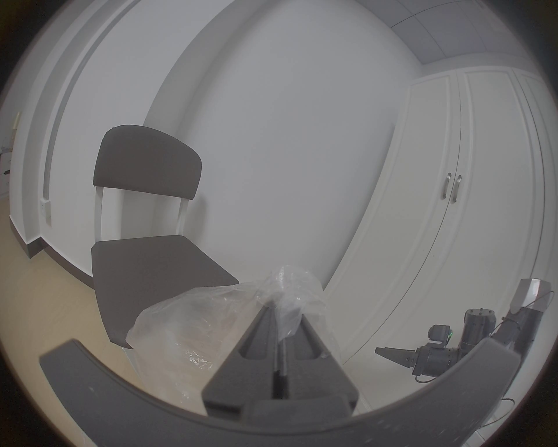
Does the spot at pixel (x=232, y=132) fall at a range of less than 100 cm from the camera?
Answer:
Yes
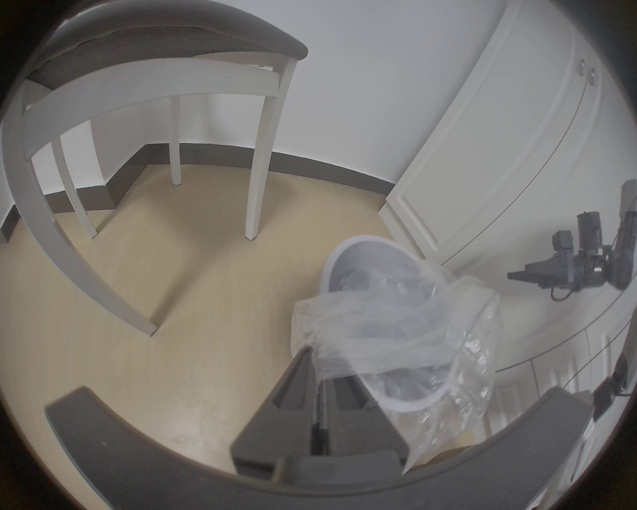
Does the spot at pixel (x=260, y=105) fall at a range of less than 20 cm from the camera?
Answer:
No
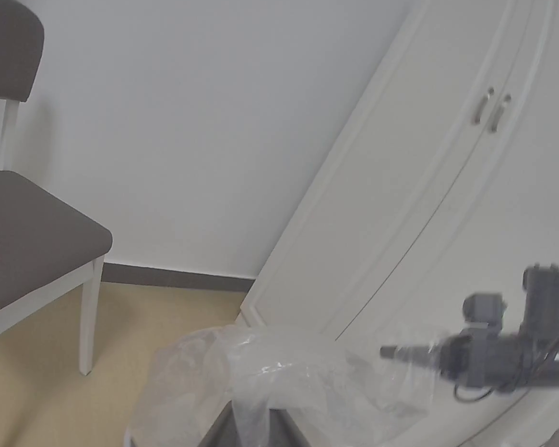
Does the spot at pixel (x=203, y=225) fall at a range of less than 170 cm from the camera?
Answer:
Yes
